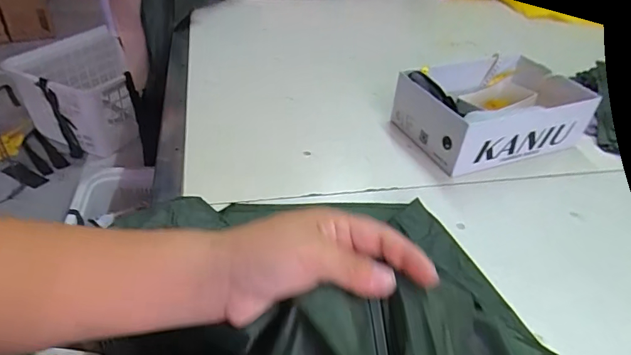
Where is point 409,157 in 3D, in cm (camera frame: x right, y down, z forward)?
(22.3, -4.8, 104.7)

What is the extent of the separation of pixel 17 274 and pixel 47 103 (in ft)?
6.259

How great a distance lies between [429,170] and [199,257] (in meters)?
0.818

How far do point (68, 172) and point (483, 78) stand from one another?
5.891ft

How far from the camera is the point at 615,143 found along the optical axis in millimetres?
1057

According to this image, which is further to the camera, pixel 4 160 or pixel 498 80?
pixel 4 160

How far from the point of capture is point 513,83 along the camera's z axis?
1200 millimetres

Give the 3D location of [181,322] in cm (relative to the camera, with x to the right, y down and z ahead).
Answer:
(-8.6, 9.4, 28.6)

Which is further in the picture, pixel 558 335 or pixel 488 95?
pixel 488 95

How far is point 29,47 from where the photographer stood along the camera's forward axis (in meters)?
2.336

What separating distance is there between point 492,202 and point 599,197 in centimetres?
23.9

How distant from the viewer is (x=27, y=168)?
6.616ft

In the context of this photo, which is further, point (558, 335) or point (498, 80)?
point (498, 80)

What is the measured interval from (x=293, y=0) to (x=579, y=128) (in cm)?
130.3

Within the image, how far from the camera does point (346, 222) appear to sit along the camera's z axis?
0.944 ft

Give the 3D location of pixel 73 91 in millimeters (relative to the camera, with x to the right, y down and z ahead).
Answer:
(-1001, -356, 1832)

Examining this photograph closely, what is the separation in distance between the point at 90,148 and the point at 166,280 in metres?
2.070

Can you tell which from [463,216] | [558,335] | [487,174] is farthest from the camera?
[487,174]

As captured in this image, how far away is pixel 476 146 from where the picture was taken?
0.877 meters

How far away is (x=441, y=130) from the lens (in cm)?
90.3

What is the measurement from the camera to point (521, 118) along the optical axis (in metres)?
0.907

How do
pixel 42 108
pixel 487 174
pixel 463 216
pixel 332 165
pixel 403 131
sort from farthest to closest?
1. pixel 42 108
2. pixel 332 165
3. pixel 403 131
4. pixel 487 174
5. pixel 463 216

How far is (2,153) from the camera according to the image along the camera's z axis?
1992 millimetres
